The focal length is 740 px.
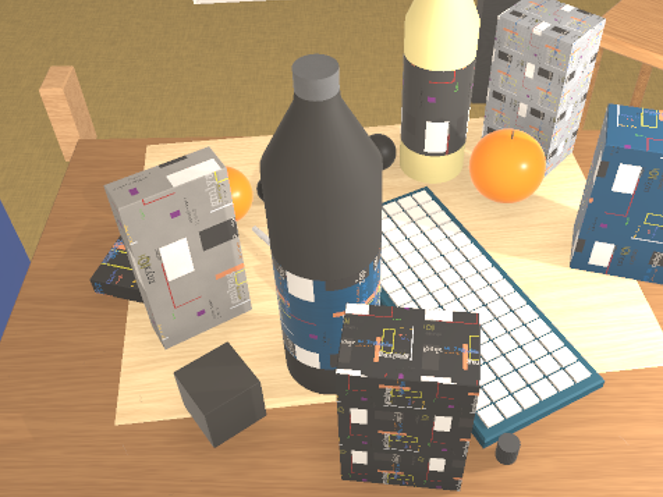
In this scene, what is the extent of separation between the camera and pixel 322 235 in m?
0.53

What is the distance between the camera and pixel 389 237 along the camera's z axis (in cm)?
78.3

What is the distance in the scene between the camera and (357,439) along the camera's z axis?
561 mm

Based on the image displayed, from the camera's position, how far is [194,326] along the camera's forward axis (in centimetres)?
71.3

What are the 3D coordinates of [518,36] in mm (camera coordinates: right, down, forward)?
(196, -221, 779)

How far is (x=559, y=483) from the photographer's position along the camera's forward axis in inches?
23.69

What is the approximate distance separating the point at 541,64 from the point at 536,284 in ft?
0.76

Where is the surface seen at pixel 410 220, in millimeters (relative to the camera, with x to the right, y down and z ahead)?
(85, -30, 800)

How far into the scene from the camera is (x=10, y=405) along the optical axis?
67.6 cm

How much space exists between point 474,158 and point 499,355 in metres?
0.24

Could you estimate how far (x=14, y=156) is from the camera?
2.05m

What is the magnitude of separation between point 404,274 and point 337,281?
7.74 inches

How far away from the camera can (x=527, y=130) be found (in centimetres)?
84.0

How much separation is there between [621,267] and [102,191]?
0.58 meters

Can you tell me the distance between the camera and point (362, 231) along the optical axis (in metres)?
0.54

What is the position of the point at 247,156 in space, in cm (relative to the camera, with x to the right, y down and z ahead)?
(-10.2, -11.2, 91.3)
